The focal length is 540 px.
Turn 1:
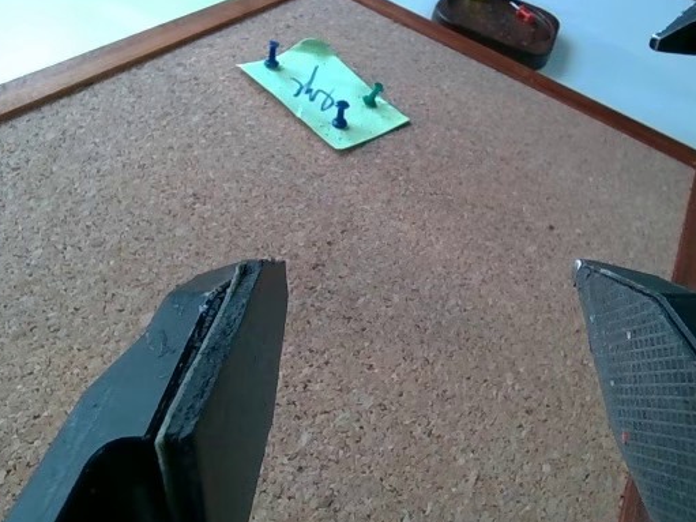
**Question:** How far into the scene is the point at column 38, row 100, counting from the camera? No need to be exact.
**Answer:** About 9 inches

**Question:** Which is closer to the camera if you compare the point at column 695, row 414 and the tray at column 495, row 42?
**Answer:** The point at column 695, row 414

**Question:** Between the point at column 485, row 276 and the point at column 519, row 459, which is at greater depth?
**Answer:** The point at column 485, row 276

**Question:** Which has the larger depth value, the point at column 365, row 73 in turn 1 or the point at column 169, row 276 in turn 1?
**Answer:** The point at column 365, row 73 in turn 1

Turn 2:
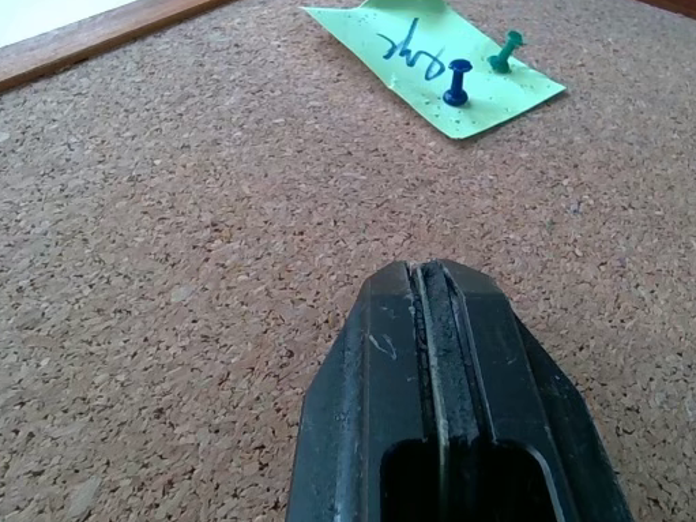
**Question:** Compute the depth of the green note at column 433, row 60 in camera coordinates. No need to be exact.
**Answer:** About 7 inches

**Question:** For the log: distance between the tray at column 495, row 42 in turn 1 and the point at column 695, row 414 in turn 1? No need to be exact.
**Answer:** About 14 inches

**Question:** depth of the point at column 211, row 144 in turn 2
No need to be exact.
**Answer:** About 6 inches

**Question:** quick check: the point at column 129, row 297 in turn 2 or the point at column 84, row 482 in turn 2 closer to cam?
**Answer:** The point at column 84, row 482 in turn 2

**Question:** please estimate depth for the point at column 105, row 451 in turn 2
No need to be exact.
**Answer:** About 4 inches

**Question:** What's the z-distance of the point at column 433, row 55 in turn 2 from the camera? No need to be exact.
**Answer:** About 7 inches

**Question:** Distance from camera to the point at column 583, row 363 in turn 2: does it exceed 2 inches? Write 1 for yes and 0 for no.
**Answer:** 1

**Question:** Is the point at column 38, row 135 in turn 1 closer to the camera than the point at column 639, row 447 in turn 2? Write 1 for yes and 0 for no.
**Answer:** 0

